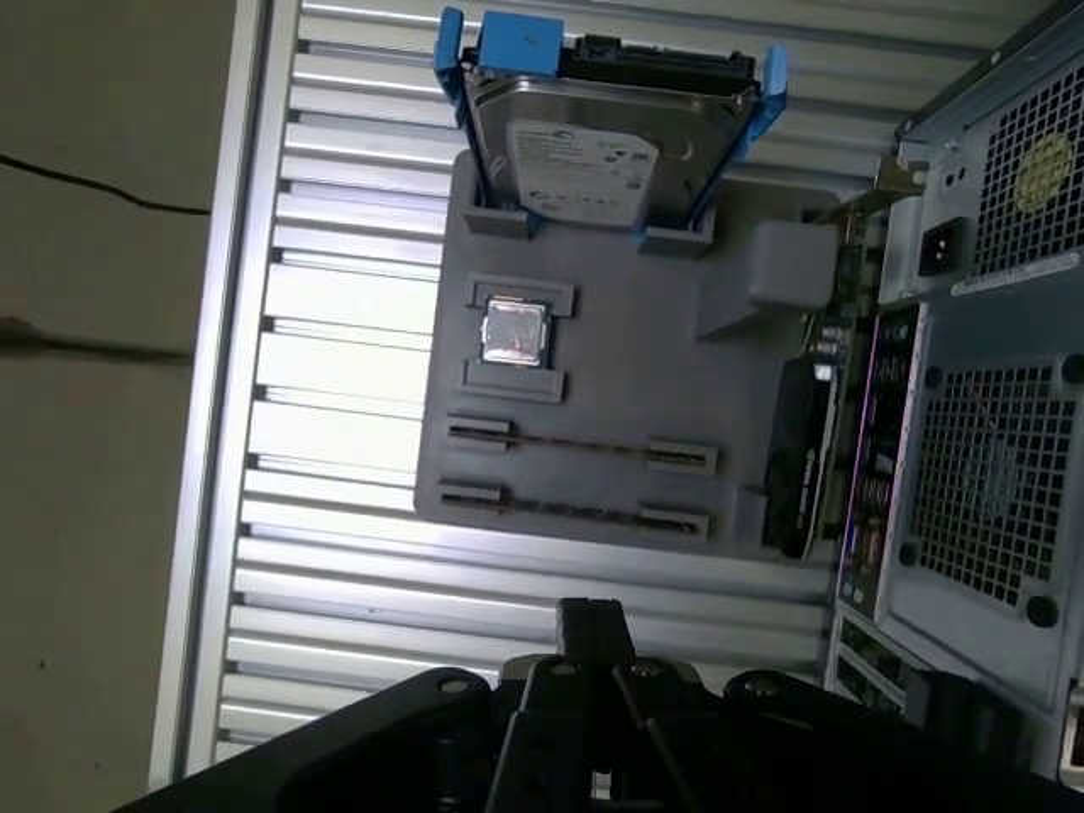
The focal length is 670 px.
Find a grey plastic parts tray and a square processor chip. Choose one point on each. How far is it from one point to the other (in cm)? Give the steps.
Grey plastic parts tray: pixel (600, 398), depth ~ 36.9 cm
Square processor chip: pixel (514, 326), depth ~ 35.8 cm
Gap across the image ~ 6.1 cm
Depth gap = 36.9 - 35.8 = 1.1 cm
Straight-line distance = sqrt(gap across the image**2 + depth gap**2) = sqrt(6.1**2 + 1.1**2) = 6.2 cm
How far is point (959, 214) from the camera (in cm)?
32.4
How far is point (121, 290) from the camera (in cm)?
116.8
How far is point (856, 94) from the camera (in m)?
0.372
